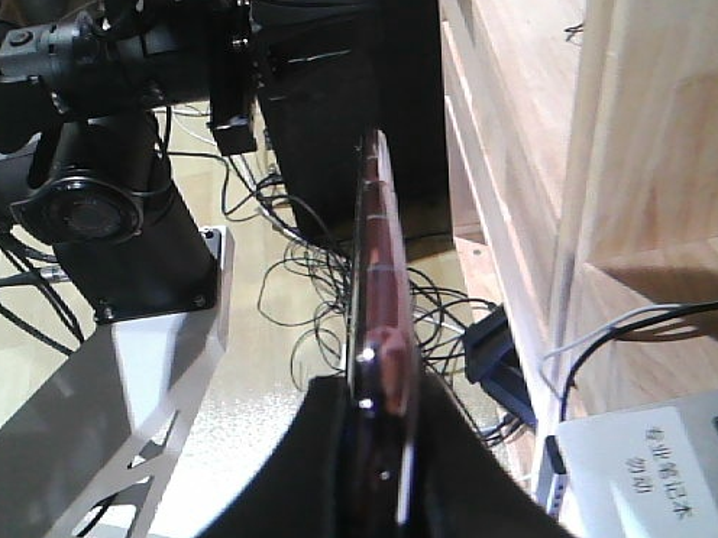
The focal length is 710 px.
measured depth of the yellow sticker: no yellow sticker in view
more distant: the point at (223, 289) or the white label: the point at (223, 289)
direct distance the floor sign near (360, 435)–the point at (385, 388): floor sign not visible
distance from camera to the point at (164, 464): 50.8 cm
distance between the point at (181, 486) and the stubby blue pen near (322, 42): not in the image
